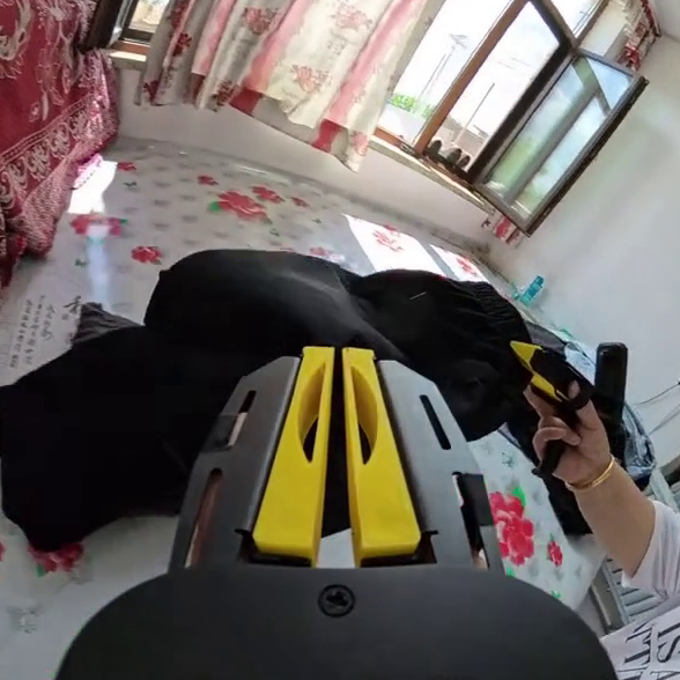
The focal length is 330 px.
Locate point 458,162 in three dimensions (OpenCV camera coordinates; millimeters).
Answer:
(960, -1449, 2328)

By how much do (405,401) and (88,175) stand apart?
4.714ft

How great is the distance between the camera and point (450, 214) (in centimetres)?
230.7

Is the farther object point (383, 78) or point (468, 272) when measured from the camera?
point (468, 272)

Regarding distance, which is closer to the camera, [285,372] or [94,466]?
[285,372]

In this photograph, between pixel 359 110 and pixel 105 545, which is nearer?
pixel 105 545

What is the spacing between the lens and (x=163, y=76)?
969mm

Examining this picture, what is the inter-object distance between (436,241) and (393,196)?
488 mm

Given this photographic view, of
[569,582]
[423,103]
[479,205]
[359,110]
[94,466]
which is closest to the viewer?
[94,466]

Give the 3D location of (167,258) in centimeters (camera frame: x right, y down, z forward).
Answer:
(-49.9, -23.7, 85.0)

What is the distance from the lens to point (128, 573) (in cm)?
34.3

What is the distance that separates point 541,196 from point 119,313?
9.153ft

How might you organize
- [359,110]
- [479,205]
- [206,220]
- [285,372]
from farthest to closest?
[479,205]
[359,110]
[206,220]
[285,372]

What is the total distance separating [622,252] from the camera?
1.825 m

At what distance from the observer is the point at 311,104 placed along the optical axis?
53.80 inches

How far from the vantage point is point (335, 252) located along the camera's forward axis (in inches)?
53.39

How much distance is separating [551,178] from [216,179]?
8.029ft

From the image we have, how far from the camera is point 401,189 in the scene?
2.000 m

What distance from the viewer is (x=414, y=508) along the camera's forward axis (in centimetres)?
6.7

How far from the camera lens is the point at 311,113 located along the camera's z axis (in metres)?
1.396

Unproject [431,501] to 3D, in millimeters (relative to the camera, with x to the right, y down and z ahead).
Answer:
(21, 37, 67)

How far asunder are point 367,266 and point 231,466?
4.554 feet

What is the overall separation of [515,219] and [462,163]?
0.642 metres
